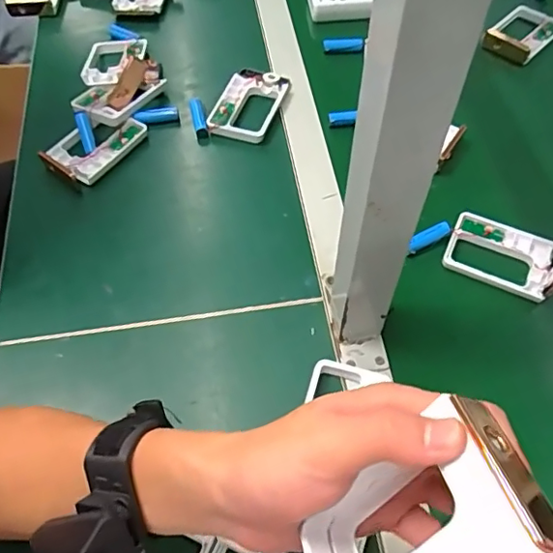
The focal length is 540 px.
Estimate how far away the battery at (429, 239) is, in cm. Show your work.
Edges: (408, 247), (450, 226)
True size ≈ 4.5 cm
Size in the image = sqrt((450 - 408)^2 + (247 - 226)^2) = 47 px
Distance from the camera = focal length * true size / size in the image = 540 * 4.5 / 47 = 51.7 cm
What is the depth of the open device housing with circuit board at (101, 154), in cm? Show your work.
Edges: (60, 172), (138, 121)
True size ≈ 10.1 cm
Size in the image = sqrt((138 - 60)^2 + (172 - 121)^2) = 93 px
Distance from the camera = focal length * true size / size in the image = 540 * 10.1 / 93 = 58.6 cm
